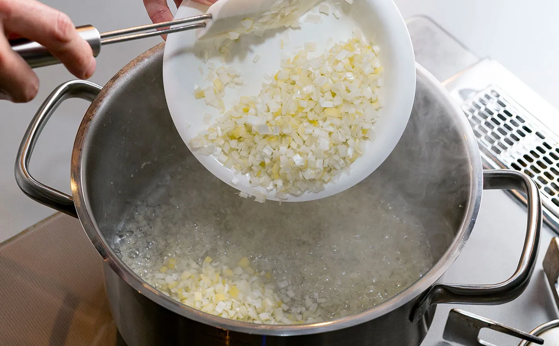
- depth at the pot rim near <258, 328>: 454 millimetres
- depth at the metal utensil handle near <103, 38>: 465 millimetres
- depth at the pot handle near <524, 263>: 493 millimetres
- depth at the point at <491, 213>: 684 millimetres
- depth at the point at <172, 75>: 576 millimetres
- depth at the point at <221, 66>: 593 millimetres
